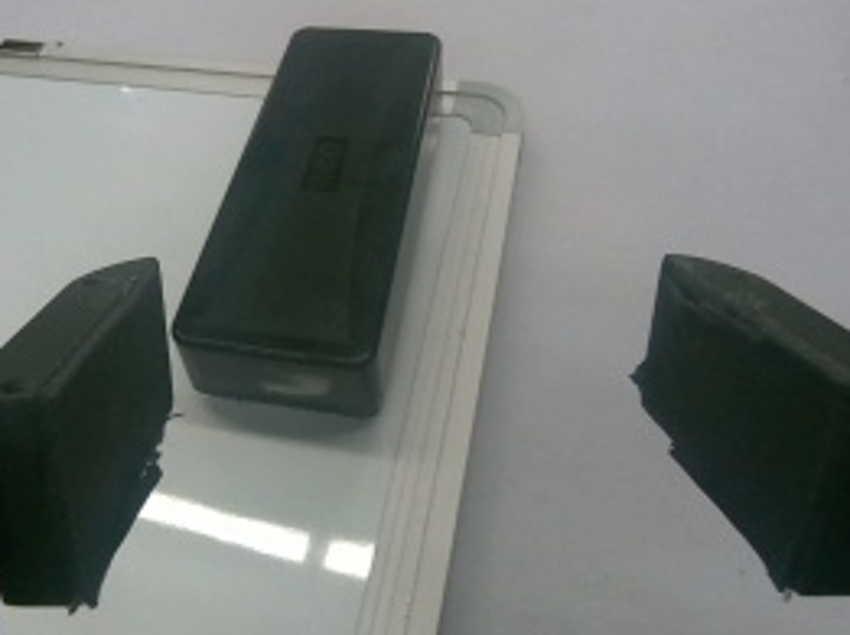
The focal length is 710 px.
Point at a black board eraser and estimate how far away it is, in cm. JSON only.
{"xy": [278, 324], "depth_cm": 16.7}
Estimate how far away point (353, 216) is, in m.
0.18
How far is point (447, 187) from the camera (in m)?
0.23
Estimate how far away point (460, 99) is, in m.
0.25
